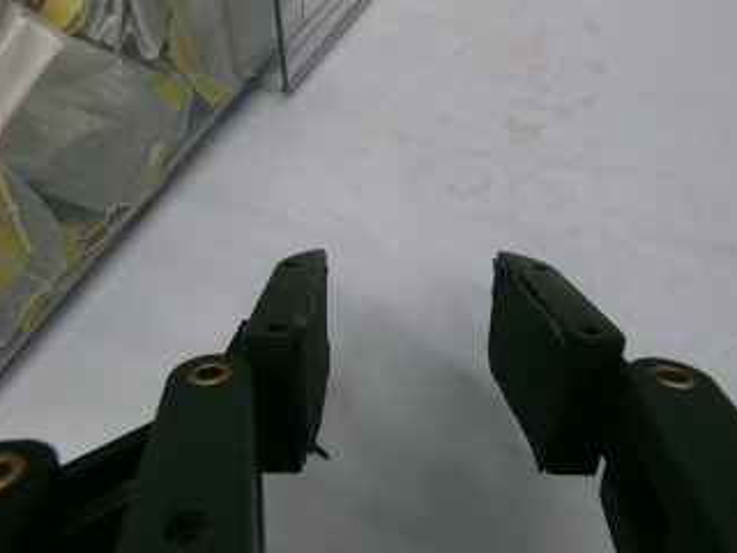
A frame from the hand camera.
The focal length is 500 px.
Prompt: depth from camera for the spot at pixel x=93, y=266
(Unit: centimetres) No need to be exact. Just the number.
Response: 13

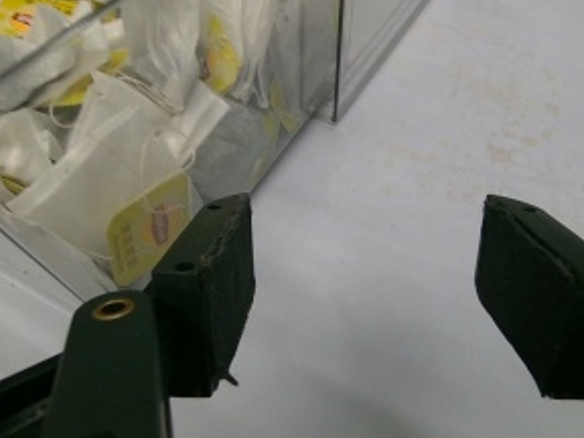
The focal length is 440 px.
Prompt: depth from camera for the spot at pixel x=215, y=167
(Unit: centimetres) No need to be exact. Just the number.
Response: 15

